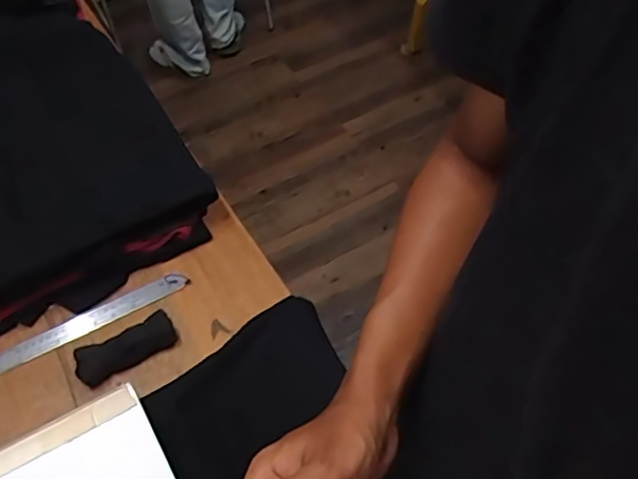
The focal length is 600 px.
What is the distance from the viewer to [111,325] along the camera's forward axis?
0.768 m

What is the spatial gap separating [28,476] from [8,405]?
0.775ft

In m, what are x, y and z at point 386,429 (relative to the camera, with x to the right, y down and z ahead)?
(0.045, 0.127, 0.403)

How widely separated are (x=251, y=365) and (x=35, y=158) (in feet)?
1.642

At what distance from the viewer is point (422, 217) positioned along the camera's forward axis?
1.537 ft

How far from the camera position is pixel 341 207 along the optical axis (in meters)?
1.887

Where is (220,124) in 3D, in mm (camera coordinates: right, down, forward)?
(-336, -394, 2019)

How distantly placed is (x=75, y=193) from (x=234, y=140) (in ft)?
3.713

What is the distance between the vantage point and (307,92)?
213.8 centimetres

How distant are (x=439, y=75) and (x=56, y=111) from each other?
5.217 feet

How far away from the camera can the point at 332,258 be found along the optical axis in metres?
1.768

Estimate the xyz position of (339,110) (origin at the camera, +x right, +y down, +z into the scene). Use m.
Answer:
(0.072, -0.456, 2.121)

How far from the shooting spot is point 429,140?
2.053 metres

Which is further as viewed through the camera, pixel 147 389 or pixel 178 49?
pixel 178 49

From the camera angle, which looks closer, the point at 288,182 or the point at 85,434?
the point at 85,434

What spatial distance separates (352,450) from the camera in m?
0.368

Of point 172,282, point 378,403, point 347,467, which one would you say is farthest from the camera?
point 172,282

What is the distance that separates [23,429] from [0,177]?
15.45 inches

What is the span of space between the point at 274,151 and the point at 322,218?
1.018 ft

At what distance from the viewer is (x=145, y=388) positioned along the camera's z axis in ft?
2.379

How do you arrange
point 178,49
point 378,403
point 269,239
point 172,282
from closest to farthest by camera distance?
point 378,403 < point 172,282 < point 269,239 < point 178,49

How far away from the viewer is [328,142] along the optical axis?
81.01 inches

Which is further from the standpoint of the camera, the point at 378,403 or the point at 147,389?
the point at 147,389
